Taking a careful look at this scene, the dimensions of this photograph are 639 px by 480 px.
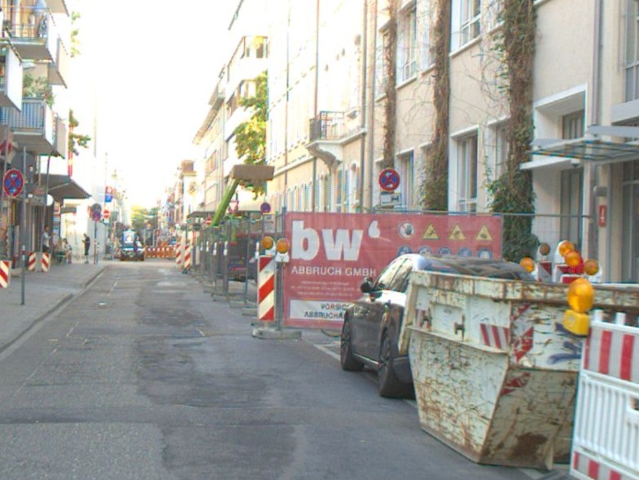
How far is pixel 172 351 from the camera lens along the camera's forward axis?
19176 millimetres

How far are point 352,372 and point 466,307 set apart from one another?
6.34m

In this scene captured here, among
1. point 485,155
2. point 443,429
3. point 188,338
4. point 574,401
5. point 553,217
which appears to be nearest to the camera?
point 574,401

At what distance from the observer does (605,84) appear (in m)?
22.7

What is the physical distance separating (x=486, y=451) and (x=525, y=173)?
17.0 meters

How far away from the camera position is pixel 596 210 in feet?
75.2

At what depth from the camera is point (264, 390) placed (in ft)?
47.4

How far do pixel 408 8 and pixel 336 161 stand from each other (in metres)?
18.5

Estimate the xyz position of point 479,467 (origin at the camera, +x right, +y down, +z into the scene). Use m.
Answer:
(1.08, 1.49, 9.98)

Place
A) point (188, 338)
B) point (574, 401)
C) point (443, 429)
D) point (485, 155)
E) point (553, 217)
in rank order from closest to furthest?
point (574, 401) < point (443, 429) < point (188, 338) < point (553, 217) < point (485, 155)

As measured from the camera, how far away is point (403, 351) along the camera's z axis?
12.6 metres

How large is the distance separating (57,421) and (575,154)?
41.1ft

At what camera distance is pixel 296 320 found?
2292cm

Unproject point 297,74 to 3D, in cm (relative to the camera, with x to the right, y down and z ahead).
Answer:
(-102, -730, 6609)

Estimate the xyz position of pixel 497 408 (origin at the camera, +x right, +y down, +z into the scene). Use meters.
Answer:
(1.20, 1.09, 9.85)

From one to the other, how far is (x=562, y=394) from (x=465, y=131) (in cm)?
2344

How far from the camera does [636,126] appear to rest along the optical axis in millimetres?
19661

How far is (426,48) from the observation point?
37.4 meters

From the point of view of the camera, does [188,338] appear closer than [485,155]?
Yes

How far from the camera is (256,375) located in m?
15.9

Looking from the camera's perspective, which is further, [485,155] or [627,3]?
[485,155]

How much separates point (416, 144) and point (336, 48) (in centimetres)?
1591
